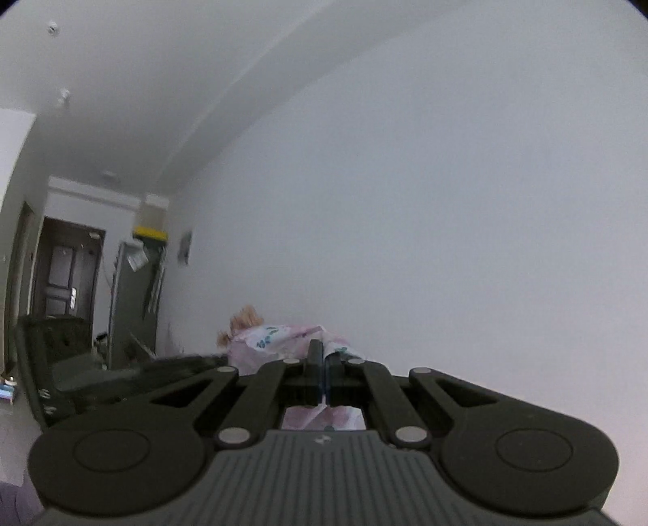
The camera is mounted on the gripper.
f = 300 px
**Point to the tall grey cabinet. Write "none" for anything that's not in the picture.**
(133, 299)

**Determine the distance from the spot at pixel (110, 218) to the spot at pixel (223, 70). Report lengths in meters. Tell me briefly.**
I get 2.9 meters.

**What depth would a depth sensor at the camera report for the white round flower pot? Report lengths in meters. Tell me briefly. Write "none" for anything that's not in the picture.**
none

